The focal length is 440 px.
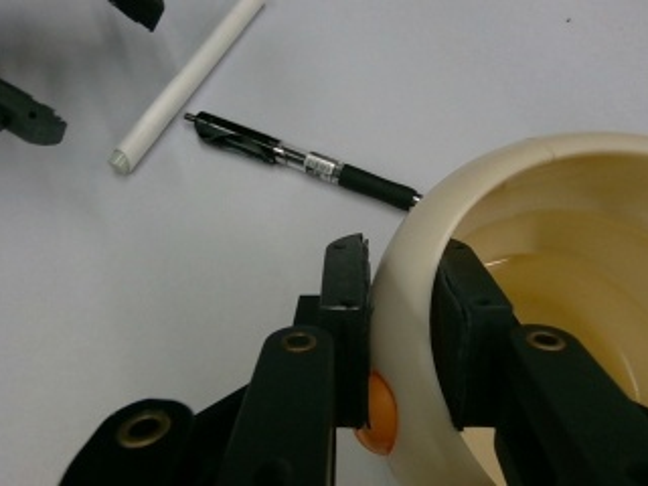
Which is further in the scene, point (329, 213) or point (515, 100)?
point (515, 100)

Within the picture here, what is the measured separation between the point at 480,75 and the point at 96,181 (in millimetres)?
221

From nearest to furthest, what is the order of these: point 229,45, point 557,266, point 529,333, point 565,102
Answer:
point 529,333
point 557,266
point 565,102
point 229,45

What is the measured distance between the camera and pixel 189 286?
20.9 cm

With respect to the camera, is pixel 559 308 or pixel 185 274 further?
pixel 185 274

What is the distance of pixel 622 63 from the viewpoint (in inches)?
9.88

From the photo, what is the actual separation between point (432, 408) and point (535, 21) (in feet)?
0.928

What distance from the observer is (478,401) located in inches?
2.84

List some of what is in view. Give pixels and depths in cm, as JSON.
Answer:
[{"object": "black pen", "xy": [302, 156], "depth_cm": 22.4}, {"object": "cream cup", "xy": [636, 252], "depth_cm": 13.2}]

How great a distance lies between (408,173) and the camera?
226 mm

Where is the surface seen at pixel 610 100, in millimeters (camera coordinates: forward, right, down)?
(240, 165, -82)

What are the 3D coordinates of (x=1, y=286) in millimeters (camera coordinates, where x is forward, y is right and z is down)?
(215, -150, 20)

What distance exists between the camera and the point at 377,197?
0.700ft

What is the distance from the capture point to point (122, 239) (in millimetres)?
221

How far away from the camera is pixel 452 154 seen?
229 millimetres

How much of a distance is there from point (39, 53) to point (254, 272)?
0.203 meters

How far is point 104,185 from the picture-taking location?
0.235m

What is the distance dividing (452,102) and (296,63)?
95 mm
